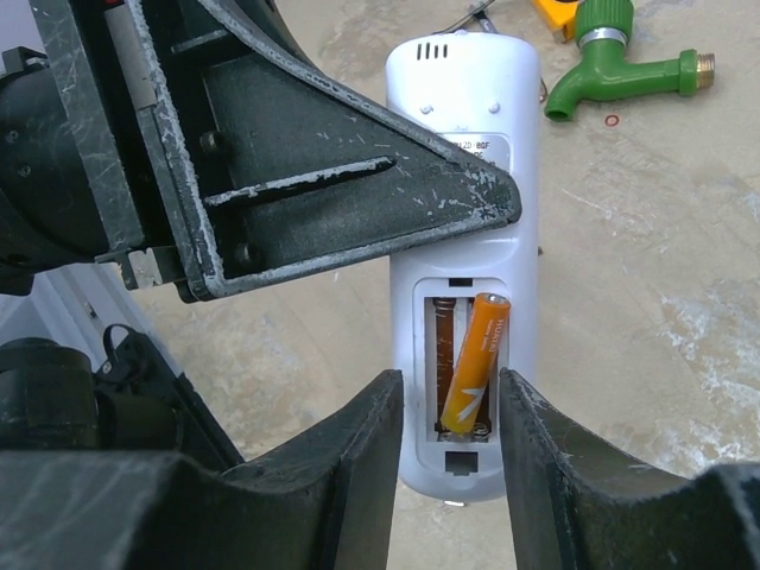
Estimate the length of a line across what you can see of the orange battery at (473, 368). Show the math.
Actual size ~ 4.4 cm
Edge pixels: (455, 433), (495, 294)
Size in pixels = sqrt((495 - 455)**2 + (433 - 294)**2) = 145 px
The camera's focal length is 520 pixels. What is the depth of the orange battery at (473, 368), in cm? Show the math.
Depth = focal length * actual size / size in pixels = 520 * 4.4 / 145 = 15.8 cm
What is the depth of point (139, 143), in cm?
13.1
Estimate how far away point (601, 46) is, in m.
0.340
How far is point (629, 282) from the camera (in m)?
0.315
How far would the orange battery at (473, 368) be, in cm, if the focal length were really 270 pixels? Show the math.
Depth = focal length * actual size / size in pixels = 270 * 4.4 / 145 = 8.2 cm
